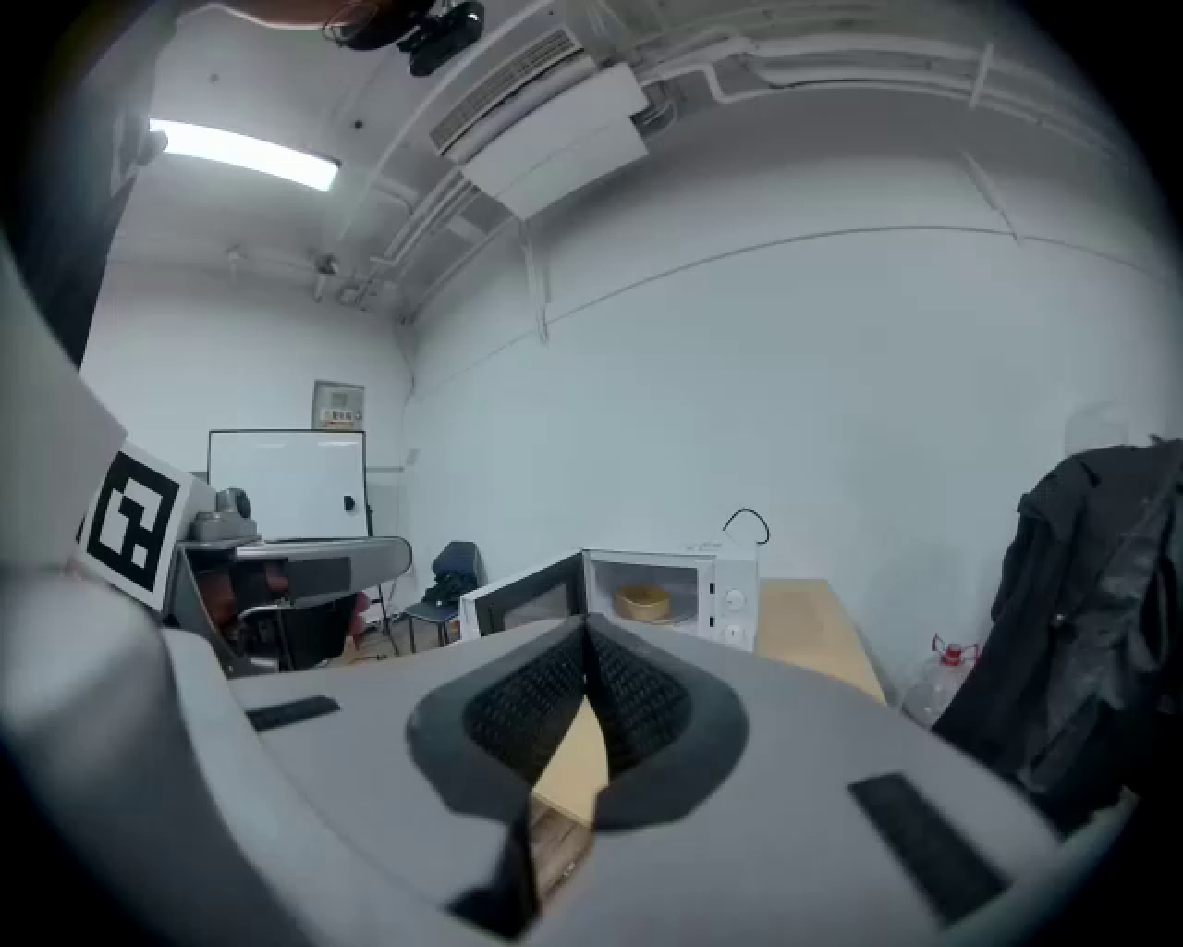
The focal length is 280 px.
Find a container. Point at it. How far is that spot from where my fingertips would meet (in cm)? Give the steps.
Where the fingertips would meet: at (575, 604), depth ≈ 10.7 cm
Container: at (644, 602), depth ≈ 74.4 cm
Forward = object depth − fingertip depth = 74.4 − 10.7 = 63.7 cm
Right of the fingertips ≈ 15.4 cm
Down from the fingertips ≈ 31.3 cm
Straight-line distance = √(forward² + right² + down²) = √(63.7² + 15.4² + 31.3²) = 72.6 cm
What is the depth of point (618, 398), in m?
1.222
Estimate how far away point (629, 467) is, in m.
1.198
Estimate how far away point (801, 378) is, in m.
0.851
